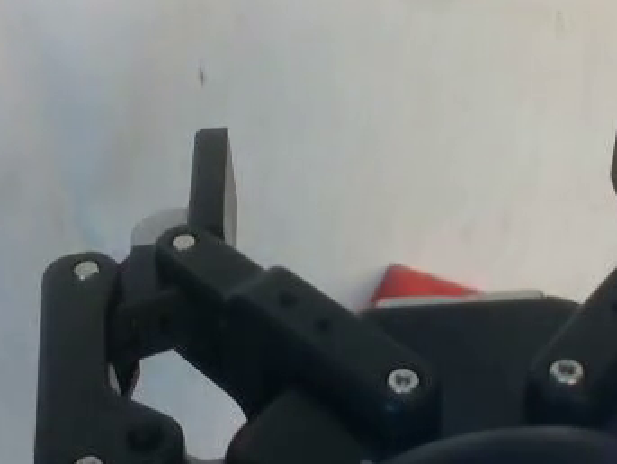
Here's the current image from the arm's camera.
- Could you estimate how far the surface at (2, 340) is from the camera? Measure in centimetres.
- 45 centimetres, roughly.
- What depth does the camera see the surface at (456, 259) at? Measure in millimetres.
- Depth: 444 millimetres.
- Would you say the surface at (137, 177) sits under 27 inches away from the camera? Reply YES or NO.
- YES
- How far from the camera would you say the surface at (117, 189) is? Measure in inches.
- It's roughly 16 inches from the lens.
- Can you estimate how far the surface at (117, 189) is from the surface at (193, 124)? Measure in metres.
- About 0.04 metres.
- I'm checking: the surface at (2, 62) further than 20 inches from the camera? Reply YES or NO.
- NO
